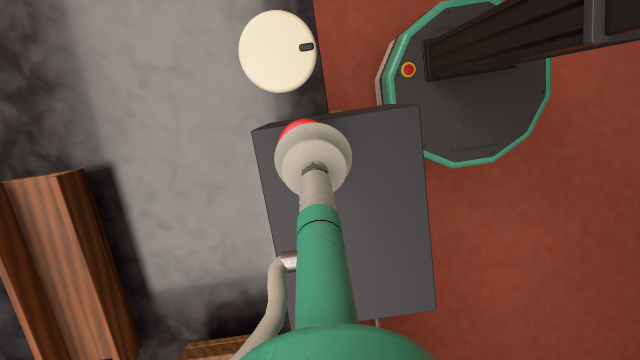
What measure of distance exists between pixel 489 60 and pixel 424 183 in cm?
52.2

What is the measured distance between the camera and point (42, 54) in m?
0.40

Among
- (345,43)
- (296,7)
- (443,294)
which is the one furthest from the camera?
(443,294)

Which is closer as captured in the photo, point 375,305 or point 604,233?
point 375,305

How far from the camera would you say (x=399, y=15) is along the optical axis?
4.157ft

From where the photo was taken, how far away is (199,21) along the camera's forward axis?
39.7 cm

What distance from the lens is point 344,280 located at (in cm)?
10.0

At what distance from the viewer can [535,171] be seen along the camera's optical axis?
4.643 ft

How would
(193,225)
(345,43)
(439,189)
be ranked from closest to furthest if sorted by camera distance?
(193,225) → (345,43) → (439,189)

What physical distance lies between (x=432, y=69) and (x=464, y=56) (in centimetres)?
22.8

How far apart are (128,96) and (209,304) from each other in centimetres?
30.6

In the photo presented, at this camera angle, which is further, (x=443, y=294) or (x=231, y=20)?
(x=443, y=294)

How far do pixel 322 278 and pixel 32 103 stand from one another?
19.64 inches

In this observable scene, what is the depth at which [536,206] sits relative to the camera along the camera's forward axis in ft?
4.76

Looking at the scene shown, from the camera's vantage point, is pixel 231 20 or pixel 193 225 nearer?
pixel 231 20

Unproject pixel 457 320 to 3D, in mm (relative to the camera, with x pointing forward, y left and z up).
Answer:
(1576, -656, -671)

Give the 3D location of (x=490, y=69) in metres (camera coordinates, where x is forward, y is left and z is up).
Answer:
(1.061, -0.548, 0.355)

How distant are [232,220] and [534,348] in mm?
1822

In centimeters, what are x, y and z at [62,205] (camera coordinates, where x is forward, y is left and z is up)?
(39.0, 30.4, -3.0)

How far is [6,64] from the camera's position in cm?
40.5

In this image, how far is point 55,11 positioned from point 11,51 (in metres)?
0.08

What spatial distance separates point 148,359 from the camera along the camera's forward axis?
0.50 meters

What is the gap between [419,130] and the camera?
1.021 ft
